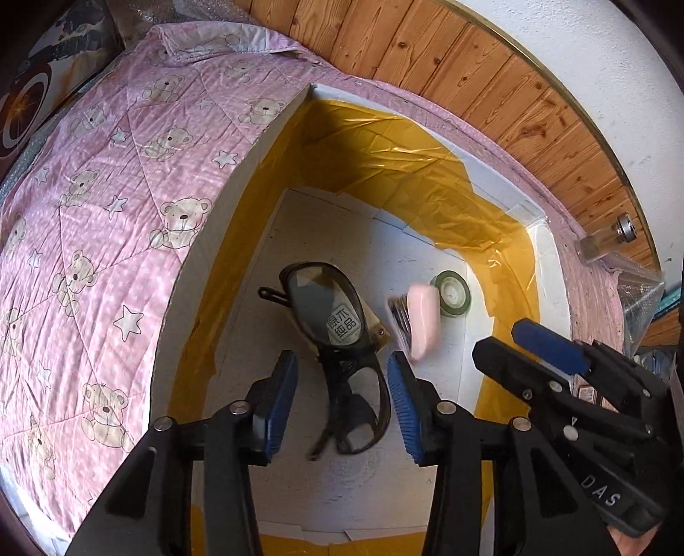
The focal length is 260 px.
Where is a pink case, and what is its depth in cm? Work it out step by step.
Position in the image: (423, 325)
Edge pixels: (410, 286), (424, 355)
Span in the image = sqrt((424 - 410)^2 + (355 - 286)^2) = 70 px
True span: about 5.5 cm
Distance = focal length * true span / span in the image = 260 * 5.5 / 70 = 20.4 cm
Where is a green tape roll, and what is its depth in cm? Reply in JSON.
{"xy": [451, 293], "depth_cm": 25.5}
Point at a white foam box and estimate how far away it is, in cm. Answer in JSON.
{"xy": [240, 184], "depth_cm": 10.7}
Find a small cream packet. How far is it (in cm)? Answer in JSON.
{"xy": [376, 332], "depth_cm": 19.5}
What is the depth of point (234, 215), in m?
0.117
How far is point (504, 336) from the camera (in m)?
0.203
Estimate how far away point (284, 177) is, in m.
0.193
